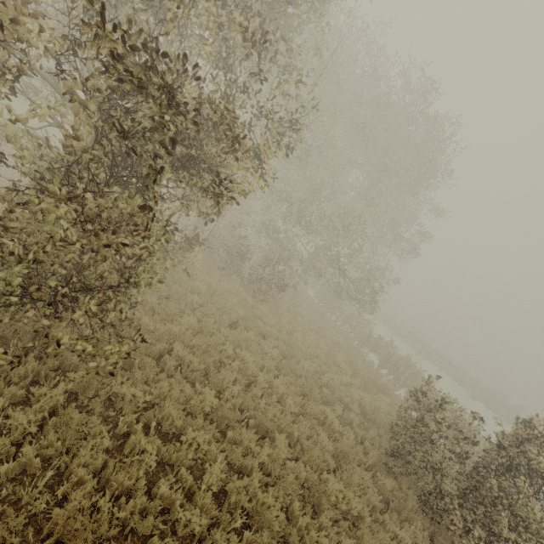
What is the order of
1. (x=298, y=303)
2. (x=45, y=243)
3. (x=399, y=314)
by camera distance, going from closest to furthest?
(x=45, y=243) < (x=298, y=303) < (x=399, y=314)

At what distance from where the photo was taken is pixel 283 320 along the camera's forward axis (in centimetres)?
1395

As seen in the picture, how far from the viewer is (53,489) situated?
3748mm

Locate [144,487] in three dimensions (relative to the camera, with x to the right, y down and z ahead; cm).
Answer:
(-188, 319, 402)

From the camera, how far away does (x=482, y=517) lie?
629 cm

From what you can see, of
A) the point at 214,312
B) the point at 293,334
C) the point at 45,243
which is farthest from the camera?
the point at 293,334

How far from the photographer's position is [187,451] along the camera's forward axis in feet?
16.7

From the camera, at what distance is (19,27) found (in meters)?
2.83

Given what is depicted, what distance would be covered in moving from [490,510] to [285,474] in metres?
4.58

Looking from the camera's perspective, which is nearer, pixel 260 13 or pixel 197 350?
pixel 260 13

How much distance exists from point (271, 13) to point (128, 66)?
5.62 meters

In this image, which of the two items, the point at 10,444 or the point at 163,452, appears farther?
the point at 163,452

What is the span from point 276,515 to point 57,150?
6.49m

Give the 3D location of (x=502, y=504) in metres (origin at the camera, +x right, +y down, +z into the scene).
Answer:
(4.84, 4.88, 5.71)

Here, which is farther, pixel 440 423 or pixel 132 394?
pixel 440 423

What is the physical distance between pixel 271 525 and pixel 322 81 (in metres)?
15.8

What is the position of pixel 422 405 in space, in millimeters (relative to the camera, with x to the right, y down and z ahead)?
(4843, 4295, 8781)

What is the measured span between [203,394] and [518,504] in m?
7.42

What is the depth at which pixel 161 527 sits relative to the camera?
4047 millimetres

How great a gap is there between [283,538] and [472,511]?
5.35 m

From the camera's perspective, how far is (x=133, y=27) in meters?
3.90

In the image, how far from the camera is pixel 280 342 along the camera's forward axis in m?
11.3
